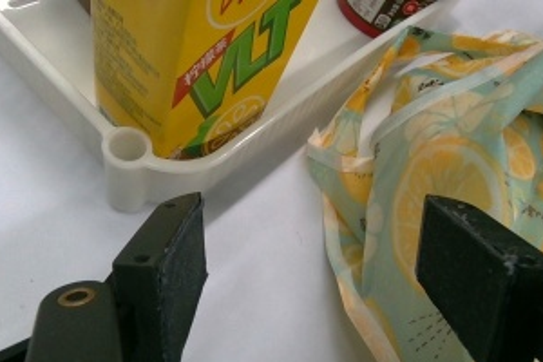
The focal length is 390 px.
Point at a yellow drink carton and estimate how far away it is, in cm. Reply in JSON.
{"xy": [192, 55], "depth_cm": 11.3}
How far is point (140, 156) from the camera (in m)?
0.141
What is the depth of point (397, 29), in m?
0.219
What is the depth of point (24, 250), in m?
0.147
